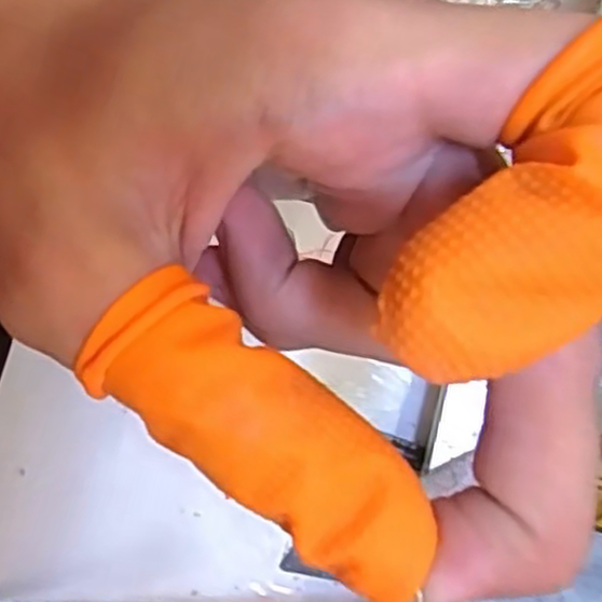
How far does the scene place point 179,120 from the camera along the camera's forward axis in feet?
0.314

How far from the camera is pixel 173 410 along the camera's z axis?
0.334 feet

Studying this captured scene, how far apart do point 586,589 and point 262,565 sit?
0.286 ft

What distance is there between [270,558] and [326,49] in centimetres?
18.4

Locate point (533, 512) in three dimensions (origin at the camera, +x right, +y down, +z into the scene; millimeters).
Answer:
(28, 25, 102)

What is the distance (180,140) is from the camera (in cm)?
9.8

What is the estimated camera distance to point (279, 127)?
92 mm

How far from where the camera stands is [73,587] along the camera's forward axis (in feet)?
0.779

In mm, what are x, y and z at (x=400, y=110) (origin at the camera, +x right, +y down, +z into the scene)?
(12, -23, 89)

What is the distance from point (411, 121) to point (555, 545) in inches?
2.16

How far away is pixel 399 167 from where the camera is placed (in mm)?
101

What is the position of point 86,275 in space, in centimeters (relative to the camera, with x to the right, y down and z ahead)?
(-2.8, -0.4, 10.1)

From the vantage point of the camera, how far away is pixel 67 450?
9.28 inches

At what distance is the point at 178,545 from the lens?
239mm

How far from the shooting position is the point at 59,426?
0.234 m

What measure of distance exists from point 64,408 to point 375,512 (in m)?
0.153
